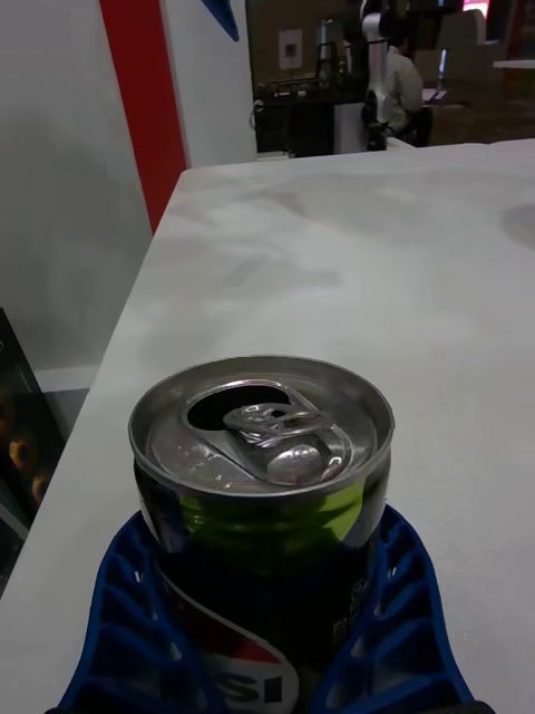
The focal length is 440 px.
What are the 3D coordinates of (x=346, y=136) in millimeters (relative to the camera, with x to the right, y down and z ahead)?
(534, -1438, 2797)

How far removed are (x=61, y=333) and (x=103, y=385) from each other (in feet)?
3.025

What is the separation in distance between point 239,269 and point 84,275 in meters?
0.736

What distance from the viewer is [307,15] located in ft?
12.685

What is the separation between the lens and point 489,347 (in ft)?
0.930

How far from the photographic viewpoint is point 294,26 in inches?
153.65

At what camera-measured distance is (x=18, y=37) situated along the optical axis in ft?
2.488

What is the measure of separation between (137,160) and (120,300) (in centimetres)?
32.4

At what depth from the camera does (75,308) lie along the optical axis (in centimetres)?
106.7

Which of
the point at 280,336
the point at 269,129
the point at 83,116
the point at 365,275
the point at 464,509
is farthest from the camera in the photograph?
the point at 269,129

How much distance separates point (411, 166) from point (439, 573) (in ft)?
2.337

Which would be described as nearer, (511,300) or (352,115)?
(511,300)

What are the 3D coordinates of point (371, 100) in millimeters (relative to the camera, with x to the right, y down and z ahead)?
(656, -1565, 2618)

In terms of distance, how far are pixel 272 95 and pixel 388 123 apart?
2.809ft

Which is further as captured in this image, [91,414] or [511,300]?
[511,300]

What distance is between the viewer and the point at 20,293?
1029 millimetres

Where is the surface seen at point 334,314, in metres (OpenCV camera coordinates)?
(0.054, -0.035, 0.331)

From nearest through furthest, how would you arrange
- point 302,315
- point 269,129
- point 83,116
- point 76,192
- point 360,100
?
1. point 302,315
2. point 83,116
3. point 76,192
4. point 360,100
5. point 269,129

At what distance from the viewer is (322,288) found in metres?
0.369

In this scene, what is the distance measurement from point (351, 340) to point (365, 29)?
2.724 meters

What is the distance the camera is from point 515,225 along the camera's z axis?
469 mm

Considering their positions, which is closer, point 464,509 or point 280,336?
point 464,509

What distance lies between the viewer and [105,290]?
1.048 metres
